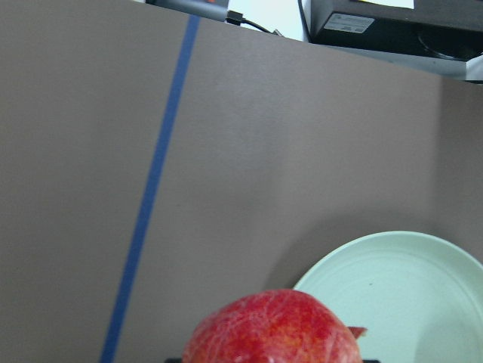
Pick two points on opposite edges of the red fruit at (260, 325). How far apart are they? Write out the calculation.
Physical span ≈ 6.5 cm
Opposite edges: (198, 325), (344, 325)
Span in pixels = 344 − 198 = 146 px
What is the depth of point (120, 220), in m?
0.283
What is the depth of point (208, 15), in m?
0.329
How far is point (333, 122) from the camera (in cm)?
32.5
